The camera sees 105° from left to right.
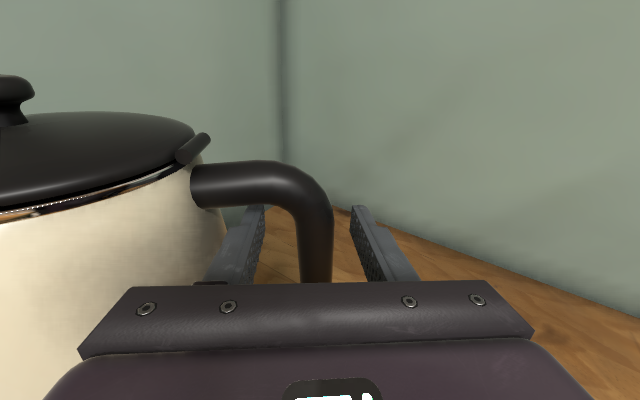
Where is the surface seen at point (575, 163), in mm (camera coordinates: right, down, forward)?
(292, -42, 279)

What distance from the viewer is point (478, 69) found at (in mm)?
294

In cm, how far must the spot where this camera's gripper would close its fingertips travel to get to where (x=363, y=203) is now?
31.0

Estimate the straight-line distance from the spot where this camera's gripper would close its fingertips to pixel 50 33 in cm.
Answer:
27.7

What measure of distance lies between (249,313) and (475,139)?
1.181 feet

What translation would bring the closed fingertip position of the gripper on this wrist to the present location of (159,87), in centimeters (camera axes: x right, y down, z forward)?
(-18.4, -14.6, 12.8)

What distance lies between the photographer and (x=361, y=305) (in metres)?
0.068

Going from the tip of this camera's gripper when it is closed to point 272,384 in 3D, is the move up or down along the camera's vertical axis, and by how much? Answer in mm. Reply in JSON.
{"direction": "down", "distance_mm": 24}

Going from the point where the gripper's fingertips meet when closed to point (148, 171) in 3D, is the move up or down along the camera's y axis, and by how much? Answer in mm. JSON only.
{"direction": "up", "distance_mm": 23}

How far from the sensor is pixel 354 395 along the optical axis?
4.6 centimetres

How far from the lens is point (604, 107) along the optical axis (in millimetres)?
251

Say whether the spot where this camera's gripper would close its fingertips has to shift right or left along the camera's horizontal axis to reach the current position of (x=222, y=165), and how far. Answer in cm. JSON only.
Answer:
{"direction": "left", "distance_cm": 4.1}

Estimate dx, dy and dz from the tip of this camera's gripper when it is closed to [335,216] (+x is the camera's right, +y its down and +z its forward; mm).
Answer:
(37, 19, 300)

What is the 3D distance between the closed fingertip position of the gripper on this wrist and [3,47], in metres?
0.278

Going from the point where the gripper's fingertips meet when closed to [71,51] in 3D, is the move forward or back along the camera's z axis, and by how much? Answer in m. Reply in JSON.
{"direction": "forward", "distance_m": 0.061}

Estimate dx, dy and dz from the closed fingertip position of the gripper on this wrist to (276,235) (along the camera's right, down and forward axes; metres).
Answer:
(-0.064, 0.047, 0.241)

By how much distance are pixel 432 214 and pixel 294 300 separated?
37.7cm

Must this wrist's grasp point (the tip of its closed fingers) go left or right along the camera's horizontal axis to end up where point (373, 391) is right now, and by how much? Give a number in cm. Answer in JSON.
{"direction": "right", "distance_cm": 1.8}

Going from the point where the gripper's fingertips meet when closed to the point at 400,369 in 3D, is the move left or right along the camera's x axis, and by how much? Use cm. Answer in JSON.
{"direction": "right", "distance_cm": 2.5}

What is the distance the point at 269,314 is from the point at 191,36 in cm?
36.5
